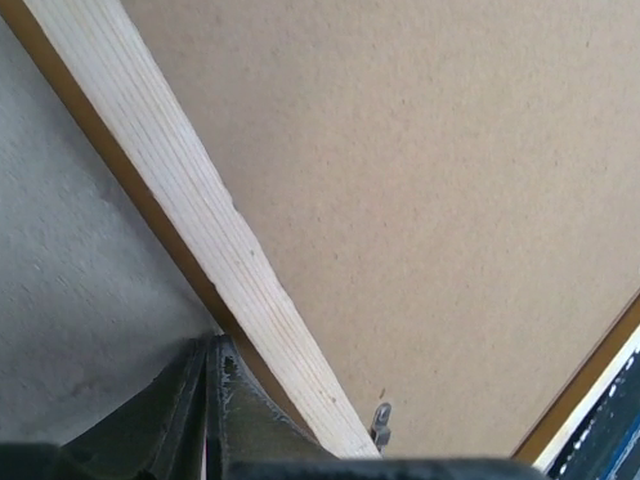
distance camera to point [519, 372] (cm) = 26
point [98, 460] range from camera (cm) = 7
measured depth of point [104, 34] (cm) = 9
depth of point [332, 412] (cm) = 17
